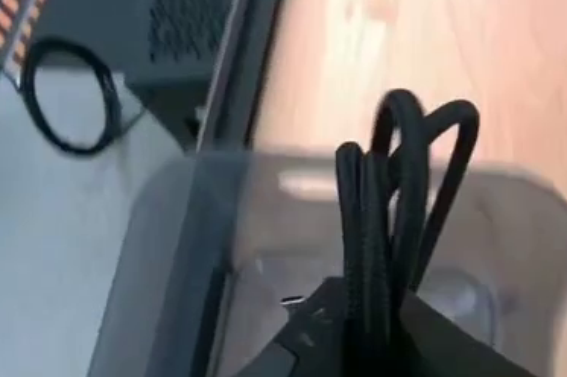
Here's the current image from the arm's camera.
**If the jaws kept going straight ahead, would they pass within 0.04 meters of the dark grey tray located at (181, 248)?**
Nope.

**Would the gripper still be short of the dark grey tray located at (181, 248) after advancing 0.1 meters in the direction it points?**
Nope.

